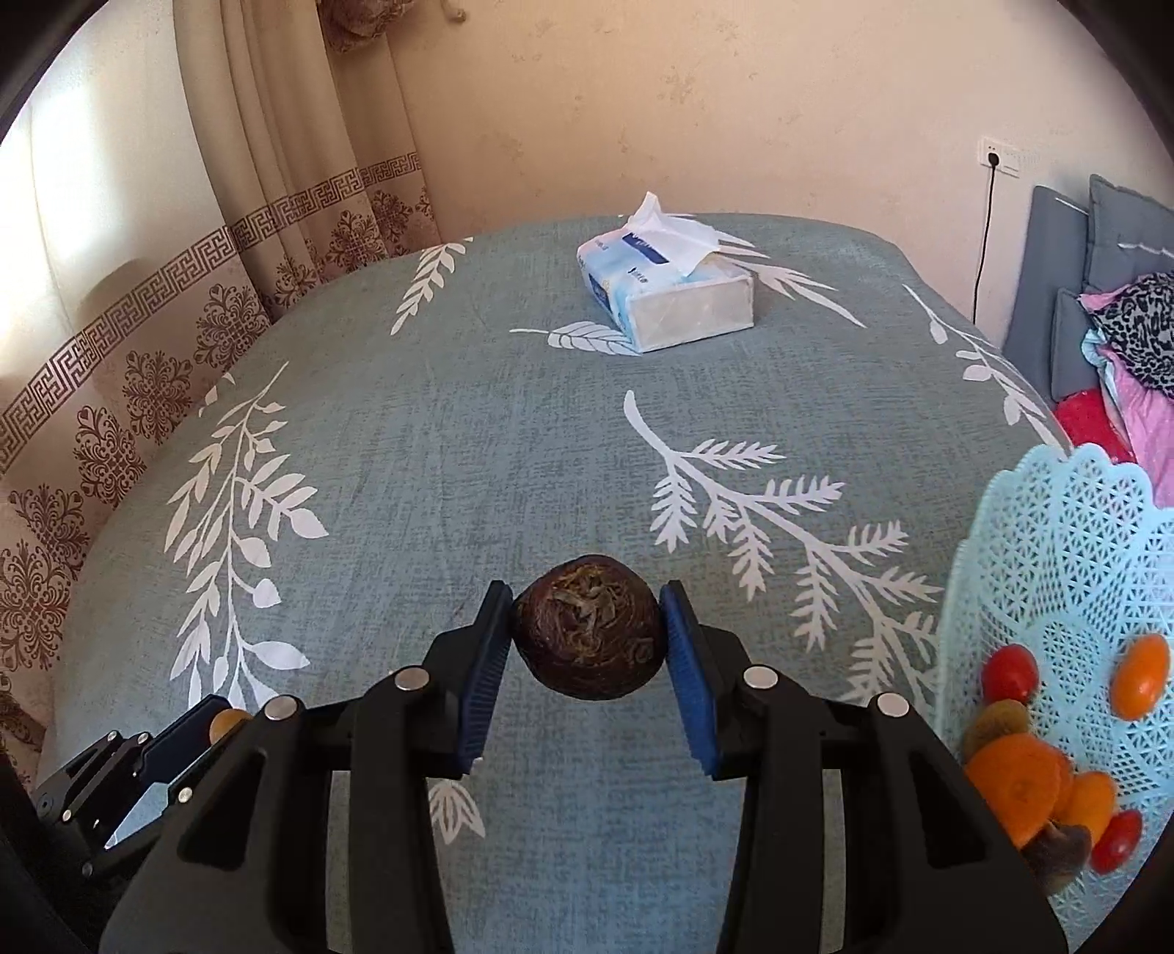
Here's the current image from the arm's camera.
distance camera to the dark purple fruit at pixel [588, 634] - 10.2 cm.
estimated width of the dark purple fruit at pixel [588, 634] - 3.6 cm.
